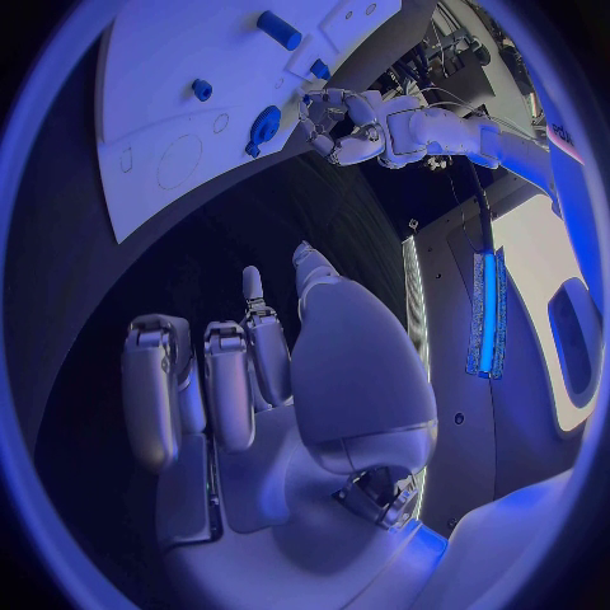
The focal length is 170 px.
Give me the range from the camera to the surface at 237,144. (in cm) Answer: 24.9cm
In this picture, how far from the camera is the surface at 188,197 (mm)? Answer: 241mm
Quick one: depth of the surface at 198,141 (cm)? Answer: 17.1cm
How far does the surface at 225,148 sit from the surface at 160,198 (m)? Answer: 0.130m
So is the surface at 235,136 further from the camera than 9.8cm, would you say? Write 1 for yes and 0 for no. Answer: 1
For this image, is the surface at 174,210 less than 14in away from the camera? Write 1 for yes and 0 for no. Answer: 1
